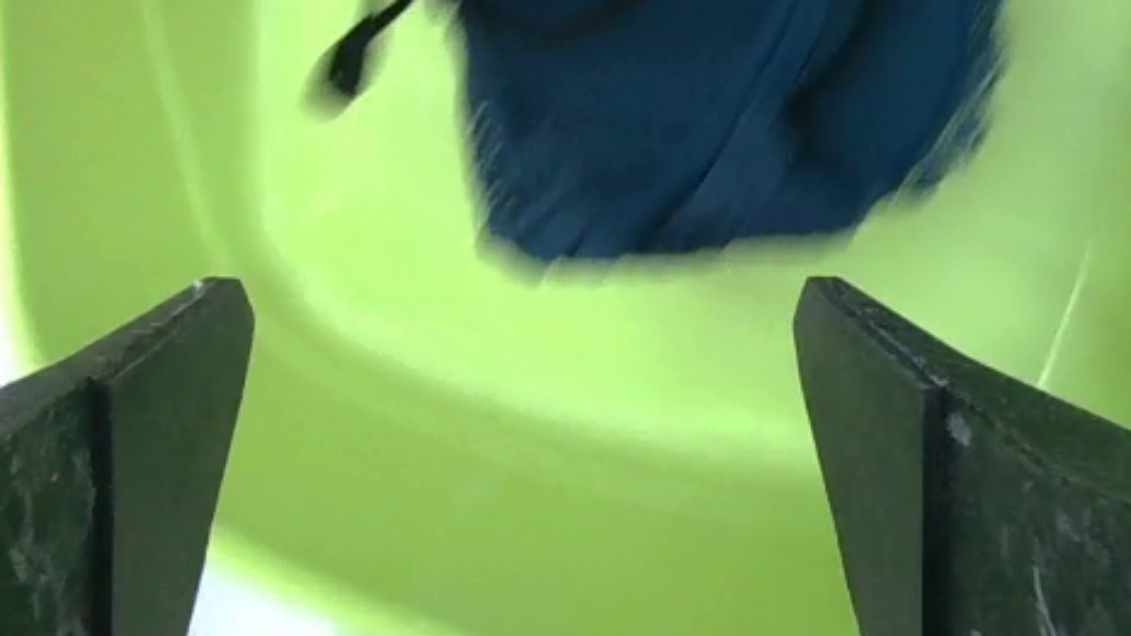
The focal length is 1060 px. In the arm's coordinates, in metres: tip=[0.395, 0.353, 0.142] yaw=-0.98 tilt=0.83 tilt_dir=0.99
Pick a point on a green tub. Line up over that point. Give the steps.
Green tub: at (523, 479)
Spot straight below the gripper: (622, 239)
Offset right in the image ≈ -0.047 m
Offset up in the image ≈ -0.078 m
Image right, in the arm's axes = (cos(yaw), sin(yaw)) = (cos(-0.98), sin(-0.98)) = (0.557, -0.830)
Image up, in the arm's axes = (-sin(yaw), cos(yaw)) = (0.830, 0.557)
Move = offset right × image right + offset up × image up = -0.047 × (0.557, -0.830) + (-0.078) × (0.830, 0.557) = (-0.091, -0.004) m
Target = tip + move = (0.395, 0.353) + (-0.091, -0.004) = (0.304, 0.349) m
Length of the move = √((-0.091)² + (-0.004)²) = 0.091 m
Lined up already (within 0.02 m)? 0.091 ≥ 0.02, so no
